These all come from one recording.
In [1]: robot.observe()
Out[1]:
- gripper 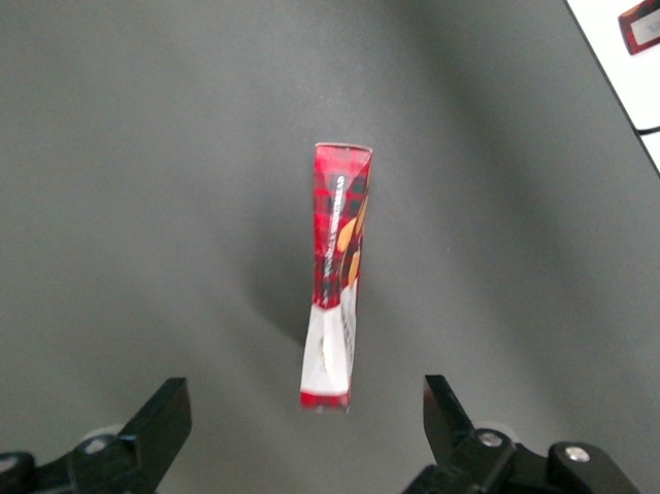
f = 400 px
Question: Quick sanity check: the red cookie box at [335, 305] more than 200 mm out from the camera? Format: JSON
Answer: {"result": true}

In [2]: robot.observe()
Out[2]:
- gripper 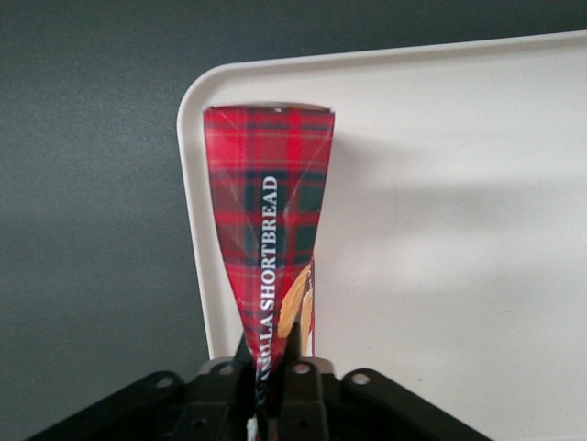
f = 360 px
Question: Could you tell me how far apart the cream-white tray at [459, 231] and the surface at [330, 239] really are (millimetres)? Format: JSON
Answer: {"result_mm": 79}

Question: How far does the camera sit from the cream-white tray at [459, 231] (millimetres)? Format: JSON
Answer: {"result_mm": 217}

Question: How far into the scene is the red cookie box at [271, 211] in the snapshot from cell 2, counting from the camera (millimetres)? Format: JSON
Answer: {"result_mm": 108}

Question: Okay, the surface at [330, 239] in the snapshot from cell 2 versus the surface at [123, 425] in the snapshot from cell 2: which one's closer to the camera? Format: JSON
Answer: {"result": "surface at [123, 425] in the snapshot from cell 2"}

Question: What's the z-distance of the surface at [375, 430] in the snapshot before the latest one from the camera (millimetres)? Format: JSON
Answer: {"result_mm": 438}

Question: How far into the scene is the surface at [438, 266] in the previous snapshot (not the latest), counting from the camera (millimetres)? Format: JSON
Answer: {"result_mm": 405}

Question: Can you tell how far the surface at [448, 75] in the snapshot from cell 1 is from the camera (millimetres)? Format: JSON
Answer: {"result_mm": 374}

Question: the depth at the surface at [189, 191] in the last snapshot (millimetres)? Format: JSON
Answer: {"result_mm": 211}

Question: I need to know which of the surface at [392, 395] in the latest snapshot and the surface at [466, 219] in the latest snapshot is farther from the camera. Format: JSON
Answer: {"result": "surface at [466, 219] in the latest snapshot"}

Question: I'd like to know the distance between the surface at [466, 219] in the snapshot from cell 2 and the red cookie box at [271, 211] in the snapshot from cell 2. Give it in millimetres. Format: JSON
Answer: {"result_mm": 154}

